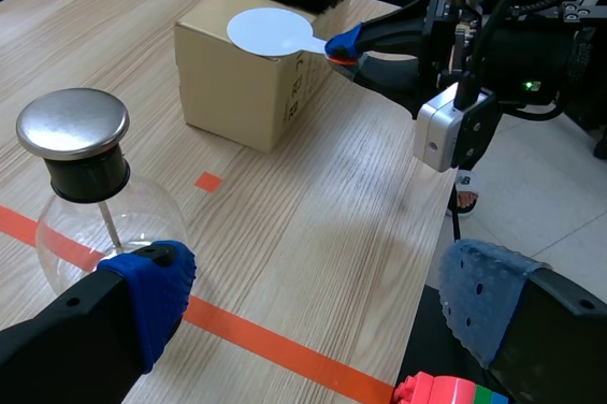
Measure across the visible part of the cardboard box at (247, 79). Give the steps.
Real size ≈ 12.8 cm
Edge pixels: (192, 9), (285, 128)
Size in the image = √((285 − 192)² + (128 − 9)²) = 151 px
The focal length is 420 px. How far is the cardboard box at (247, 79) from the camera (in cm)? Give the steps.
Distance from the camera = focal length × real size ÷ size in the image = 420 × 12.8 ÷ 151 = 35.6 cm
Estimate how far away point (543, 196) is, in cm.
136.9
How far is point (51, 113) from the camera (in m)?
0.193
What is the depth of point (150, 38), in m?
0.494
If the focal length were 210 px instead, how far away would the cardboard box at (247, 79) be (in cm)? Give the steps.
Distance from the camera = focal length × real size ÷ size in the image = 210 × 12.8 ÷ 151 = 17.8 cm
